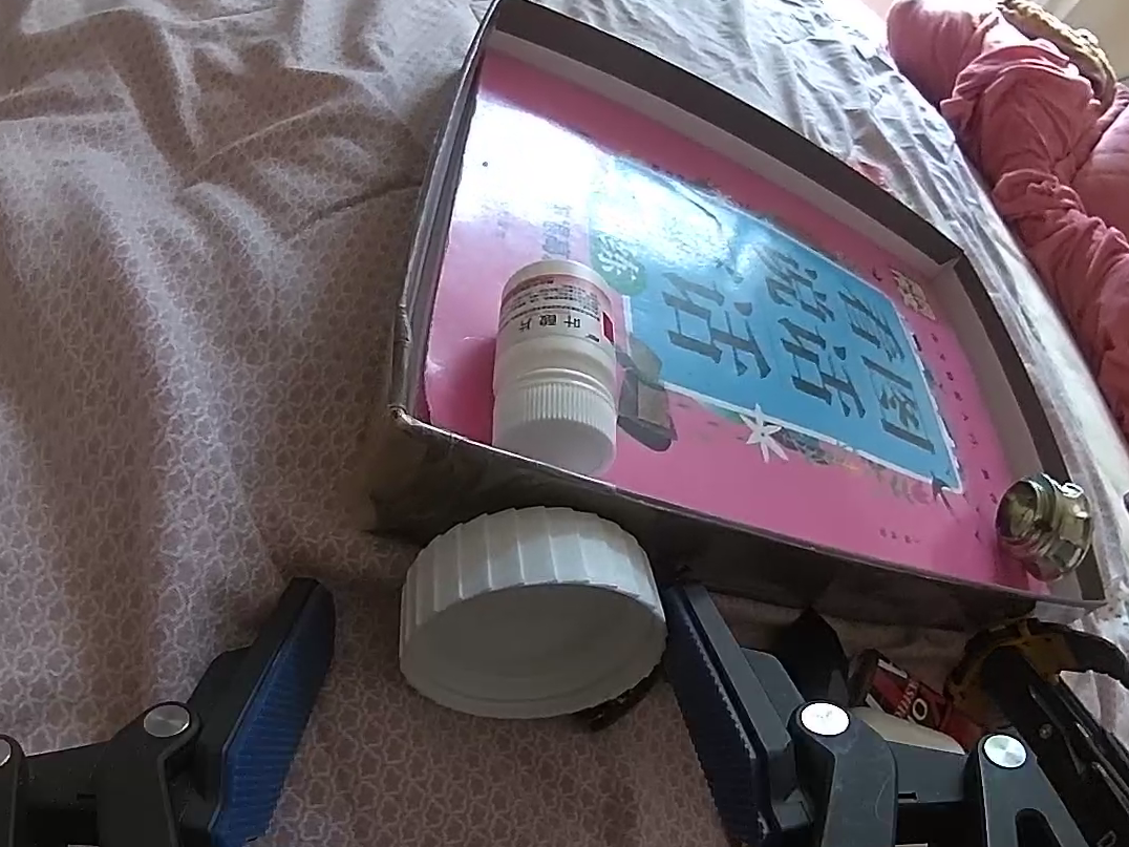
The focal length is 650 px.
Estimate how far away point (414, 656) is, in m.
0.10
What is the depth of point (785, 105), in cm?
39.0
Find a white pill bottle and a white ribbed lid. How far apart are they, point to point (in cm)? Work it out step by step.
White pill bottle: pixel (554, 352), depth ~ 13.0 cm
White ribbed lid: pixel (528, 614), depth ~ 10.2 cm
Offset in the image plane ~ 4.6 cm
Depth offset = 13.0 - 10.2 = 2.8 cm
Total distance = sqrt(offset in the image plane**2 + depth offset**2) = sqrt(4.6**2 + 2.8**2) = 5.4 cm
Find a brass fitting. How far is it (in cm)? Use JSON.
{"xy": [1044, 523], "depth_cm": 18.4}
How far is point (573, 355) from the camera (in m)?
0.13
